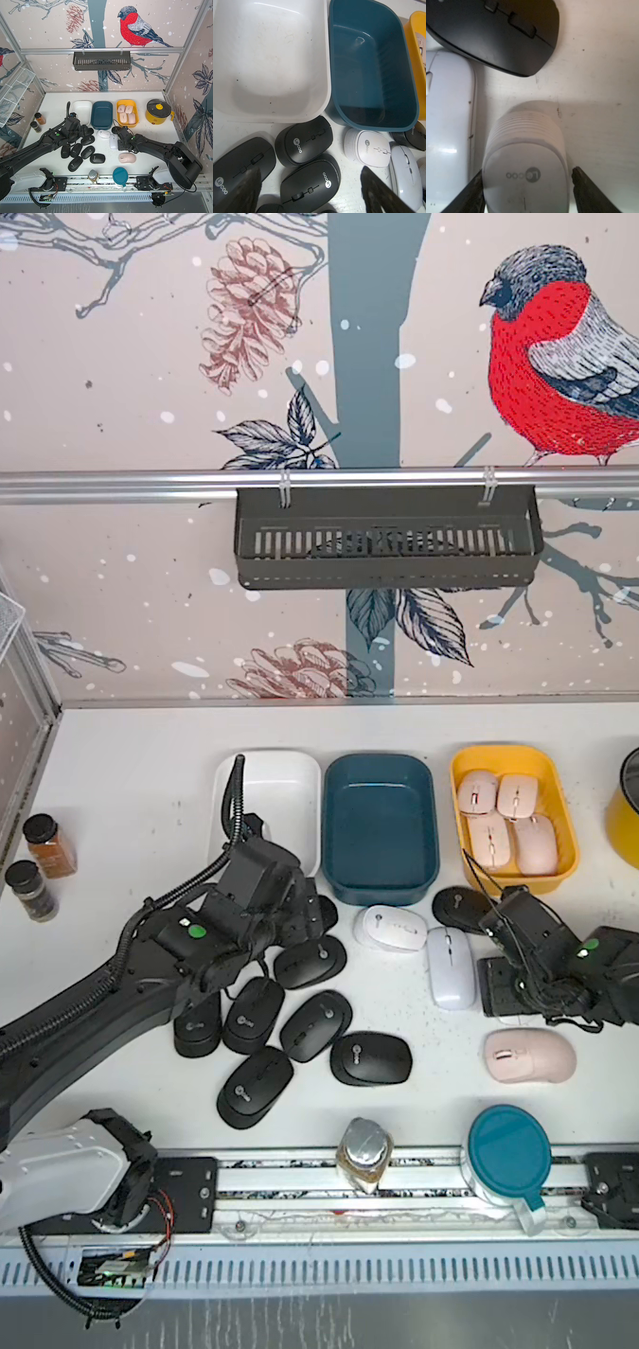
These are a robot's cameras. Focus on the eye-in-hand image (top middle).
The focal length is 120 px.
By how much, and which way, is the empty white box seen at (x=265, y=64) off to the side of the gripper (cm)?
left: 8.2 cm
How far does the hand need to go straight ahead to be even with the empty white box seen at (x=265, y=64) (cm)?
16.6 cm
